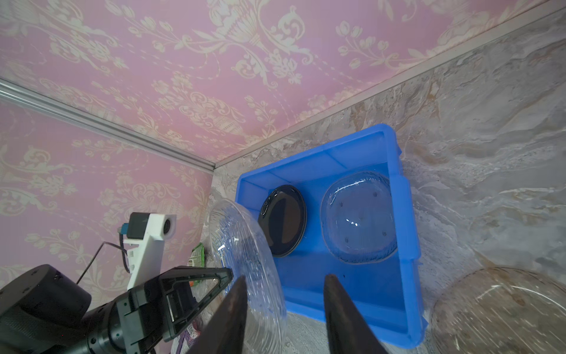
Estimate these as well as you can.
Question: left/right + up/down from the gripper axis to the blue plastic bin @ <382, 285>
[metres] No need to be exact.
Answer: The in-plane displacement from the gripper axis to the blue plastic bin @ <382, 285> amounts to 0.15 metres to the right and 0.19 metres down.

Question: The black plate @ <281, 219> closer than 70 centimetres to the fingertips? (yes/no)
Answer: yes

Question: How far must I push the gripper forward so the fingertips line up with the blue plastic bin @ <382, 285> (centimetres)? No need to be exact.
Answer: The blue plastic bin @ <382, 285> is 13 centimetres ahead.

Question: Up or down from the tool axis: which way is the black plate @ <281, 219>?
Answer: To aim directly at the black plate @ <281, 219>, the end effector must shift, in its own frame, down.

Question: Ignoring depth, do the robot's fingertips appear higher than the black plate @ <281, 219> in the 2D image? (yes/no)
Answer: No.

